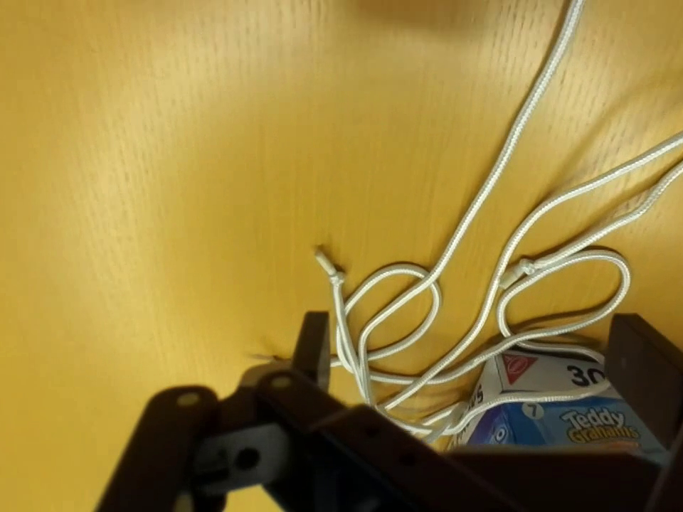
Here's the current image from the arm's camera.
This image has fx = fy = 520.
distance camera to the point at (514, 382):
37 centimetres
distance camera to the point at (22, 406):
47 centimetres
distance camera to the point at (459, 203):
32 centimetres
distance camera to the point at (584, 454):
9 centimetres
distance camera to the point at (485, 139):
30 centimetres
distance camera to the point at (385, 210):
33 centimetres
